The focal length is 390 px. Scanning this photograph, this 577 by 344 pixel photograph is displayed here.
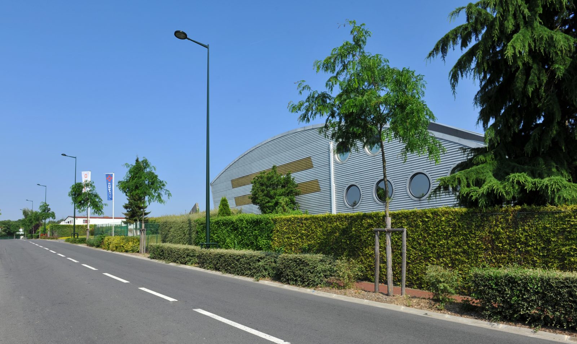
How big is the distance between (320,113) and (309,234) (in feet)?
19.6

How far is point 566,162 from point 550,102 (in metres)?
1.59

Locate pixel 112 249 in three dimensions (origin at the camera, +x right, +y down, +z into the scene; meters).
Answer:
(-13.12, 5.76, 28.98)

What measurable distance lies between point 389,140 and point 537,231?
376cm

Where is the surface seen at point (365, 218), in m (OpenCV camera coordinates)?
(2.42, 1.46, 12.15)

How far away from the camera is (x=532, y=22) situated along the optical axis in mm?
9516

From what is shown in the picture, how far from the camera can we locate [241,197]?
36.7m

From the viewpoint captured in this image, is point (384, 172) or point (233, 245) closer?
point (384, 172)

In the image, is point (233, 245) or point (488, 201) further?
point (233, 245)

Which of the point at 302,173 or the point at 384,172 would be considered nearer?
the point at 384,172

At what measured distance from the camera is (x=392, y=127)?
31.2 feet

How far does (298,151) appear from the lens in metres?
30.0

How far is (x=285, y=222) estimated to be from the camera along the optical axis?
1645 centimetres

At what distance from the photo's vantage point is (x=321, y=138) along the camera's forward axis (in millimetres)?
27906

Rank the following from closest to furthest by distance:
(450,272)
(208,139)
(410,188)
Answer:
(450,272) < (208,139) < (410,188)

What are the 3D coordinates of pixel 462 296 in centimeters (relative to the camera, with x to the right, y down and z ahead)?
(409, 293, 911)

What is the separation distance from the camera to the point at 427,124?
9.45 metres

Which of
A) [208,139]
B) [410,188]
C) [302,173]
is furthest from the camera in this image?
[302,173]

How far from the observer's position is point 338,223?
43.6 ft

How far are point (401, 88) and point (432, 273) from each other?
4385mm

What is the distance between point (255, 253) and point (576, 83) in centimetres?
1018

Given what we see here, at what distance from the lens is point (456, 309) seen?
779 centimetres

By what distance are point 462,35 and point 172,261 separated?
15484 millimetres
